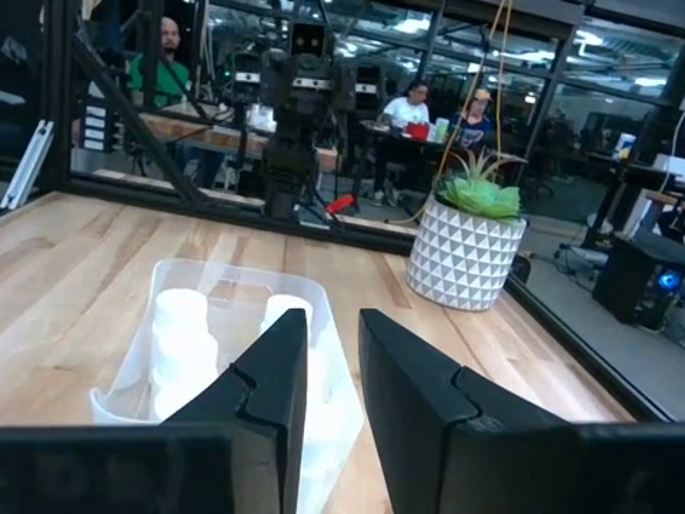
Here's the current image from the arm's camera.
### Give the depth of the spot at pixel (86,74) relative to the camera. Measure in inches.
It's about 26.9 in away.

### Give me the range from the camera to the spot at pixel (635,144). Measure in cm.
It's about 332.1 cm away.

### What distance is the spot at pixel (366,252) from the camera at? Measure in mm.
Depth: 765 mm.

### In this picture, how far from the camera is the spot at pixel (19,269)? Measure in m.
0.458 m from the camera.

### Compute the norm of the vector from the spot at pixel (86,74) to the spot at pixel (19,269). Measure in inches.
Close to 14.9 in.

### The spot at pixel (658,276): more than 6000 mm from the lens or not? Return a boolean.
false

